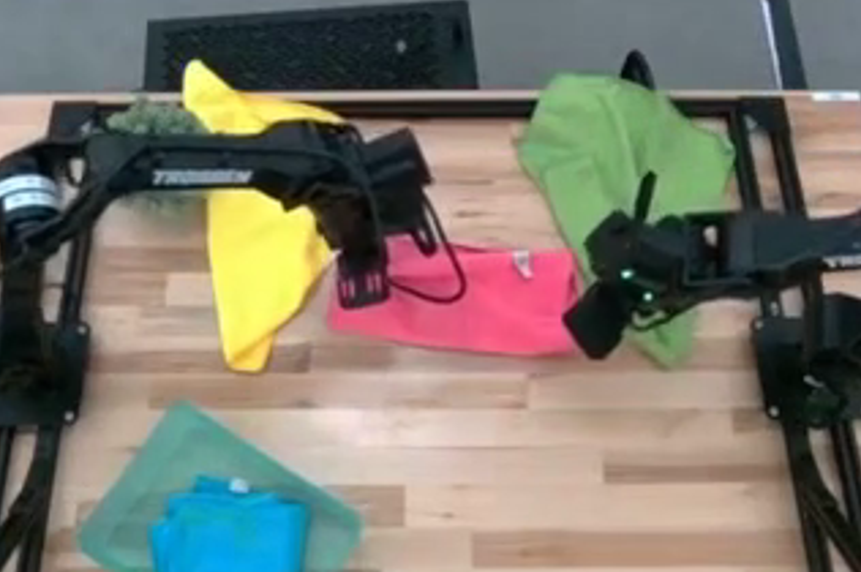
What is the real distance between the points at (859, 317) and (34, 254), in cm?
78.7
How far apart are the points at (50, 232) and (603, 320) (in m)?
0.539
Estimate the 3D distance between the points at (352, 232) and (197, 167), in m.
0.226
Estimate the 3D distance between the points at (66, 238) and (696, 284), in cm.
55.2
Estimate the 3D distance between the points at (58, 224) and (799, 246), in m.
0.624
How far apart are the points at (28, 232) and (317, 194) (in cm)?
25.2
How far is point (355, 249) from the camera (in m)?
0.963
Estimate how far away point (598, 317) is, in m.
0.901
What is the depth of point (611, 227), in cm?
83.5
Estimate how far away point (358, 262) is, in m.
0.956
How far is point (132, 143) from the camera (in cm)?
72.7
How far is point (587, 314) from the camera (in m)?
0.896
